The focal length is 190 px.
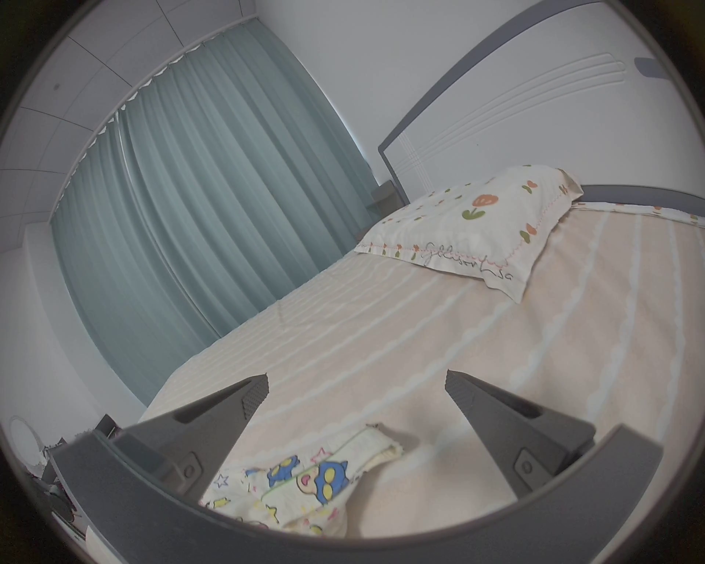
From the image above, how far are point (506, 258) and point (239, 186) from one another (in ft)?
4.786

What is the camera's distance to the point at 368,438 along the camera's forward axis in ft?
0.466

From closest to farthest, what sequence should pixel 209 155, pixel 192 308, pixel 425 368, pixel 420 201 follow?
pixel 425 368
pixel 420 201
pixel 209 155
pixel 192 308

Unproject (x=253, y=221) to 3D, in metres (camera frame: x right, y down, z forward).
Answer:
(-0.678, -0.418, 1.176)

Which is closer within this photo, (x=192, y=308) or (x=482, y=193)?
(x=482, y=193)

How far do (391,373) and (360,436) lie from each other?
0.296ft

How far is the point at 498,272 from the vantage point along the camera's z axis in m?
0.219

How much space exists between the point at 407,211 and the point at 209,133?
1495 millimetres

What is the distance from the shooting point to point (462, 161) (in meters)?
0.548

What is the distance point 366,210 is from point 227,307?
4.220 ft

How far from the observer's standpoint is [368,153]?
1139 mm

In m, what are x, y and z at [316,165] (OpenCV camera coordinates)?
(-0.256, -0.835, 1.216)

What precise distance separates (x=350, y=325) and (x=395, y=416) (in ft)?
0.726

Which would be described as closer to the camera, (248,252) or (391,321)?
(391,321)

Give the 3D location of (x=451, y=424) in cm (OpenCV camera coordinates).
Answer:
(8.8, 12.4, 13.1)

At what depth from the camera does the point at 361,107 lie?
2.803 ft

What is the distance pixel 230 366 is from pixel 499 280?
740 mm

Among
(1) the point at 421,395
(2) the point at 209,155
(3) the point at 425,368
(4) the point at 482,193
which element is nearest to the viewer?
(1) the point at 421,395

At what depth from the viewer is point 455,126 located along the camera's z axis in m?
0.475

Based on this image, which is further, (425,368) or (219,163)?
(219,163)

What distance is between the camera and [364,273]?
599 millimetres

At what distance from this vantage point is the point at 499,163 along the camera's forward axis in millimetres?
421

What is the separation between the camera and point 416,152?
72.6 centimetres
